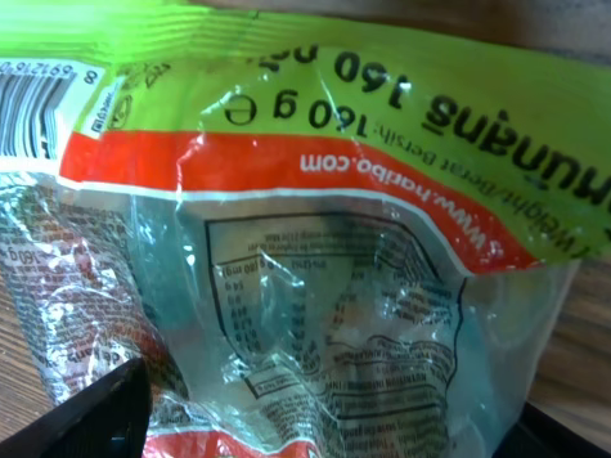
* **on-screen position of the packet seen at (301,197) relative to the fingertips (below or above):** Above
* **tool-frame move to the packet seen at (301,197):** Right by 1 millimeter, then up by 47 millimeters, then back by 6 millimeters
